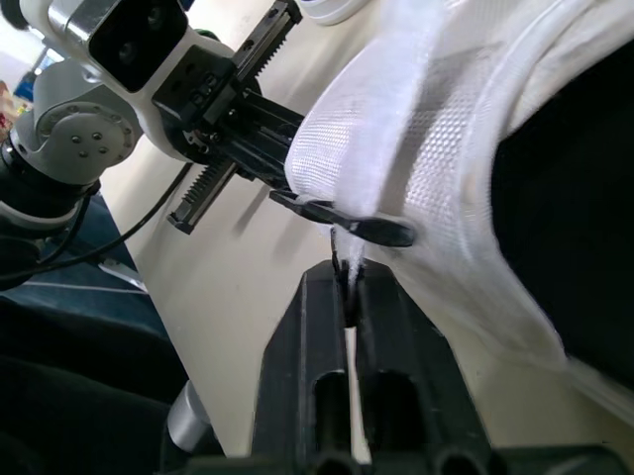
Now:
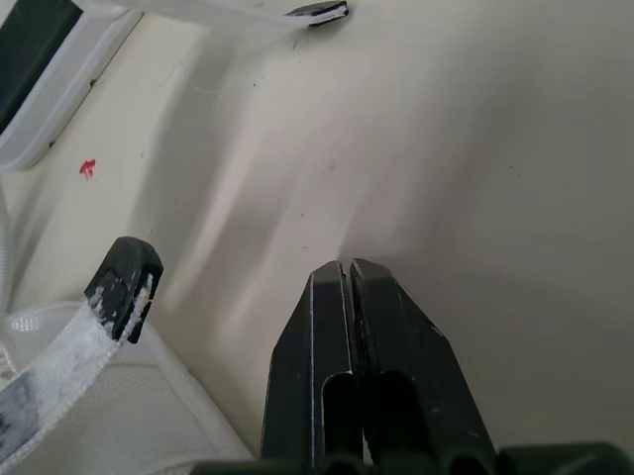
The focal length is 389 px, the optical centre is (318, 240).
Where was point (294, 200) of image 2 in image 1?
out of view
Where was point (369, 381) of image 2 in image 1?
on the gripper
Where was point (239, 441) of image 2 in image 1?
out of view
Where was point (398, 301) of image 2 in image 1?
on the gripper
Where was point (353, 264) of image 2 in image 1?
on the gripper
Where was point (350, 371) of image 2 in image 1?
on the gripper
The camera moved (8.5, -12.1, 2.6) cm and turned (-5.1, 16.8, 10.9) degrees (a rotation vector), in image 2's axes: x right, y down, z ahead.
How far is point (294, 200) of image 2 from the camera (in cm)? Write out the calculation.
In image 1: out of view, so can't triangulate
Estimated depth ≈ 13.3 cm
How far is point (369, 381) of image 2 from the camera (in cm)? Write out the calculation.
In image 1: it moves with the camera, so can't triangulate
Estimated depth ≈ 6.4 cm
